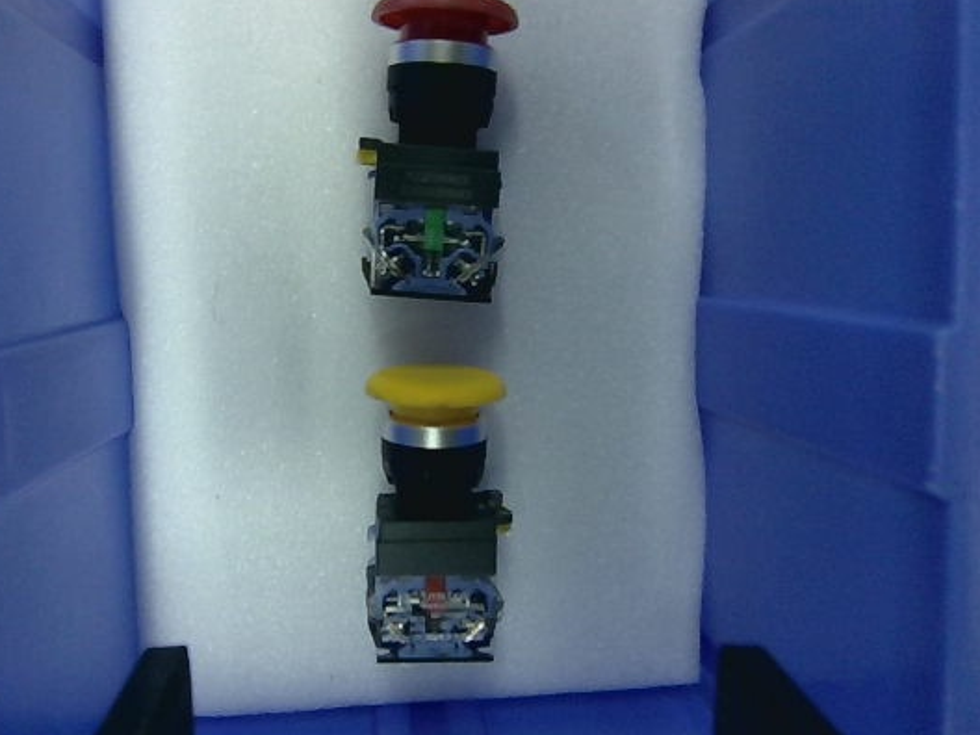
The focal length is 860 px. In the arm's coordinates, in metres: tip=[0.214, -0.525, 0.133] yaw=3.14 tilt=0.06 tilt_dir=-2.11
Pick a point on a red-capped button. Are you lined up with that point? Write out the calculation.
Red-capped button: pixel (453, 15)
Where the gripper would land: (435, 553)
Error right in the image ≈ 0.006 m
Error up in the image ≈ 0.138 m
Image right, in the arm's axes = (cos(yaw), sin(yaw)) = (cos(3.14), sin(3.14)) = (-1.000, 0.002)
Image up, in the arm's axes = (-sin(yaw), cos(yaw)) = (-0.002, -1.000)
Move = error right · image right + error up · image up = 0.006 · (-1.000, 0.002) + 0.138 · (-0.002, -1.000) = (-0.006, -0.138) m
Target = tip + move = (0.214, -0.525) + (-0.006, -0.138) = (0.208, -0.663) m
Distance to move = √((-0.006)² + (-0.138)²) = 0.138 m
Lined up (within 0.02 m)? 0.138 ≥ 0.02, so no
